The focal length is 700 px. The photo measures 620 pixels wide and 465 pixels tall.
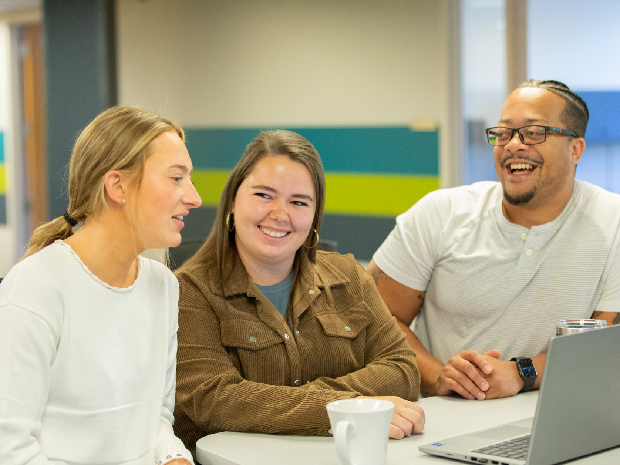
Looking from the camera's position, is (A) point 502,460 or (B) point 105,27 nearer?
(A) point 502,460

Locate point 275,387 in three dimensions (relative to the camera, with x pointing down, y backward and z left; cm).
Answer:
(31, -141, 7)

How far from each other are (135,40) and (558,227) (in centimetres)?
467

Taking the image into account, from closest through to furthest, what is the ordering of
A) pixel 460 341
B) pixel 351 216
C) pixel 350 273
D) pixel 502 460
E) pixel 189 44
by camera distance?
pixel 502 460, pixel 350 273, pixel 460 341, pixel 351 216, pixel 189 44

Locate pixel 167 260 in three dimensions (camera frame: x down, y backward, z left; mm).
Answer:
(67, -1646, 338)

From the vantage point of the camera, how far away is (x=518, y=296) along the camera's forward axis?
2.01 metres

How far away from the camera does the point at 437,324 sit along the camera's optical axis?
2150 millimetres

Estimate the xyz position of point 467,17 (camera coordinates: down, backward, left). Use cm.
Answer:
(-131, -425, -96)

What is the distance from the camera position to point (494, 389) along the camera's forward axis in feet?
5.25

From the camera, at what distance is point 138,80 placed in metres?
5.86

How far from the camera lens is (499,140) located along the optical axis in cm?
210

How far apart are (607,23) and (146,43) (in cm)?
363

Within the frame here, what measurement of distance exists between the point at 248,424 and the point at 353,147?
3500mm

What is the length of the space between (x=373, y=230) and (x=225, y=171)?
1444mm

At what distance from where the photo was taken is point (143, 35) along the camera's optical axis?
5799 mm

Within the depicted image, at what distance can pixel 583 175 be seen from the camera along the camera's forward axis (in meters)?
3.90

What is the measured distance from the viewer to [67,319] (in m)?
1.14

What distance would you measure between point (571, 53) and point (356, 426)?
3446mm

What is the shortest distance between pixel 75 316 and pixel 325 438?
52 centimetres

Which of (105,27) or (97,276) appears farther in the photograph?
(105,27)

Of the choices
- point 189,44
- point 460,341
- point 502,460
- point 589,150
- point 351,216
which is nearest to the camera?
point 502,460

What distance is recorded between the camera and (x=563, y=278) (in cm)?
196

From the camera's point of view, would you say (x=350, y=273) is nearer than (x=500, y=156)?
Yes
